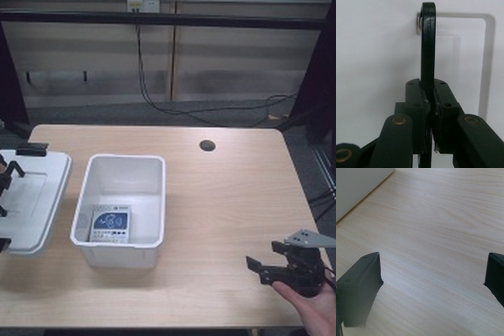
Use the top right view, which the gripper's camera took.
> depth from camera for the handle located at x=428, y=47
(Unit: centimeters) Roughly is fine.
9 cm
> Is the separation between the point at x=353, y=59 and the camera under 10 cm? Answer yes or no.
No
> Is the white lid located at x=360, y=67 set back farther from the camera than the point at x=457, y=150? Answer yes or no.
Yes
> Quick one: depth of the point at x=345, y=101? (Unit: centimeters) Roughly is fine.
18 cm
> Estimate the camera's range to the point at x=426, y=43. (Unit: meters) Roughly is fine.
0.09 m
